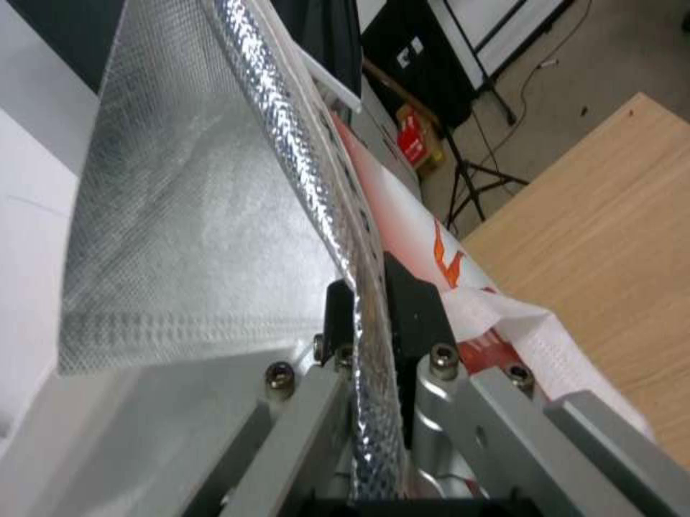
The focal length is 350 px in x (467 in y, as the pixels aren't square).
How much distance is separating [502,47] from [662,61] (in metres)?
1.049

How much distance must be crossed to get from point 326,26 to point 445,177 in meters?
1.499

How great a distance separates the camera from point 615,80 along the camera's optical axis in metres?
1.667

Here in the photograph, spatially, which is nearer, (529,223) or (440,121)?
(529,223)

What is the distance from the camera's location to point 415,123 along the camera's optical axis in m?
2.469

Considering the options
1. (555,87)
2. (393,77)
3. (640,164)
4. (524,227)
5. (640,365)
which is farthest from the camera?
(393,77)

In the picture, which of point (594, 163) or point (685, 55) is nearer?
point (594, 163)

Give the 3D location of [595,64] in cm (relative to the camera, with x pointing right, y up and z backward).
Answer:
(133.3, 78.1, -182.5)

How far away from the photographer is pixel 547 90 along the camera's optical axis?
6.631 feet

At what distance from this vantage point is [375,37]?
7.914 ft

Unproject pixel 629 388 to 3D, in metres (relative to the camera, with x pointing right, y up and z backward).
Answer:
(0.324, -0.110, -0.390)

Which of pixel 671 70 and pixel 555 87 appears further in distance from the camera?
pixel 555 87

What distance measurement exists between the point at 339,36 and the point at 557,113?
4.653ft

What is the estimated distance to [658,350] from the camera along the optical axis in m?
0.387

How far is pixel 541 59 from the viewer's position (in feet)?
7.259

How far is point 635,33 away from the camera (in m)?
1.726

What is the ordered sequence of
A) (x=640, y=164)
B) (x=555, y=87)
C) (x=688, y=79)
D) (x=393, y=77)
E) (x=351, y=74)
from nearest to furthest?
1. (x=640, y=164)
2. (x=351, y=74)
3. (x=688, y=79)
4. (x=555, y=87)
5. (x=393, y=77)

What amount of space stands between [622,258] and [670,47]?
1.667m

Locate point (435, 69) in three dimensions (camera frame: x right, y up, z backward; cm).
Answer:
(65.0, 103.0, -249.0)

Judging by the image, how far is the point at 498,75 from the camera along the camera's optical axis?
249.7cm

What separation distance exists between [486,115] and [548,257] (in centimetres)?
207.0

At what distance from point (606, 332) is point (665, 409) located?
92mm

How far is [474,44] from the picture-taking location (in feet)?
7.840
